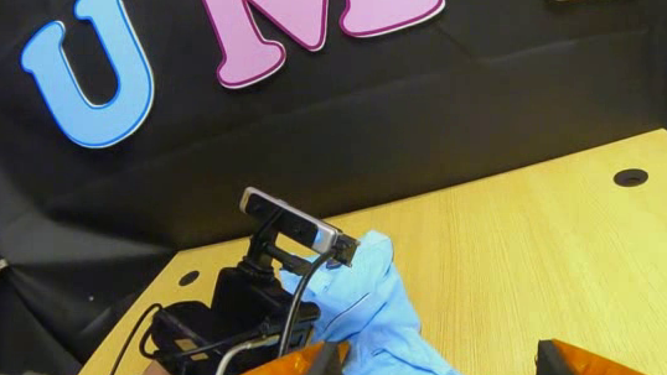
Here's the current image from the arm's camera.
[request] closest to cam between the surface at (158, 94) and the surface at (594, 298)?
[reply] the surface at (594, 298)
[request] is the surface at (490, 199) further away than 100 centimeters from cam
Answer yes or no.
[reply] no
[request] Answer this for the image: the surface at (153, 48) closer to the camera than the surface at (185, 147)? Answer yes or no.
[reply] yes
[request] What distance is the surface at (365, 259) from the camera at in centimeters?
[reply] 55 centimeters
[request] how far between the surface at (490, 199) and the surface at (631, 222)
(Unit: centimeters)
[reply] 24 centimeters
